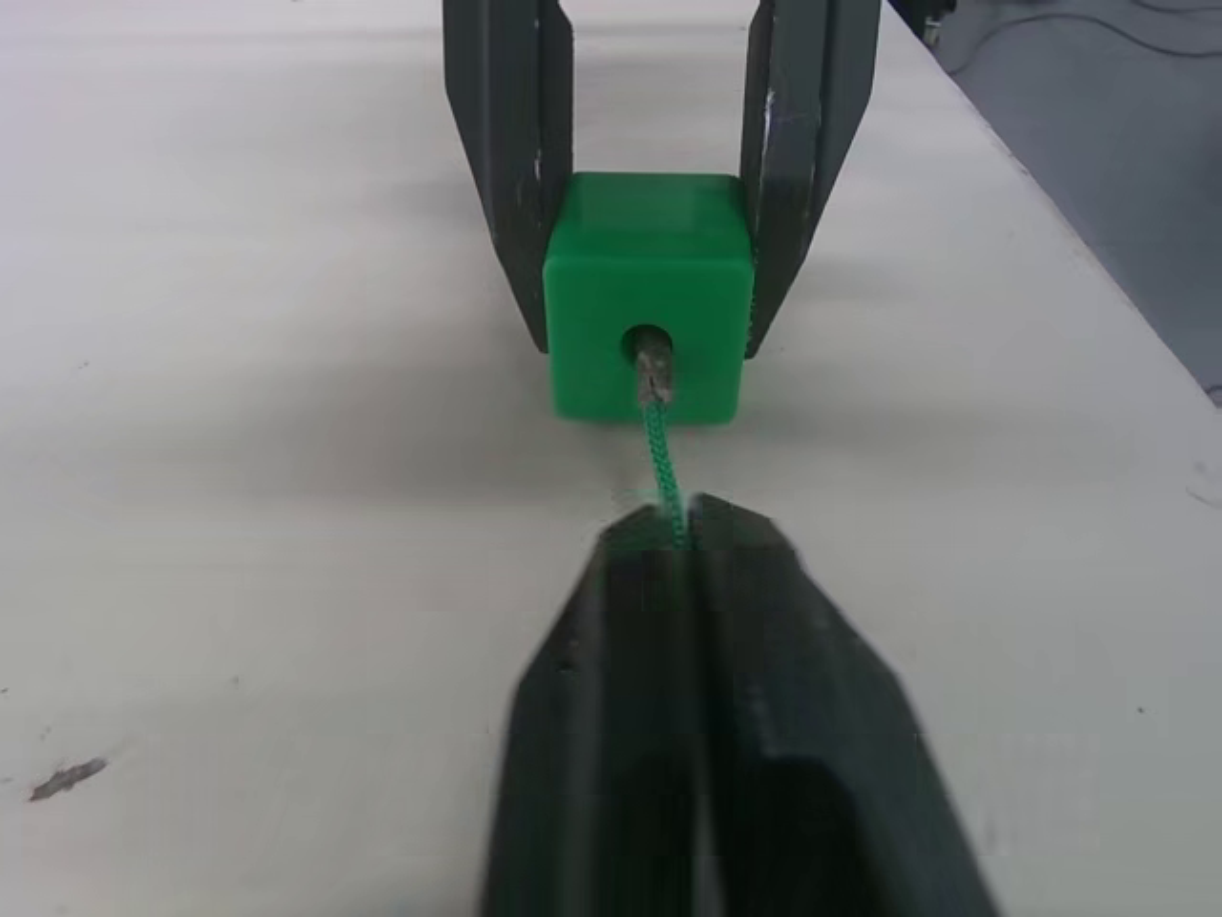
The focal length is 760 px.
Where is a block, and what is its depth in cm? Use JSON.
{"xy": [646, 249], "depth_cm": 10.2}
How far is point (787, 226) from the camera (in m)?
0.106
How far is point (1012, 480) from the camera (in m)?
0.114
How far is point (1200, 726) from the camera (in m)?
0.089
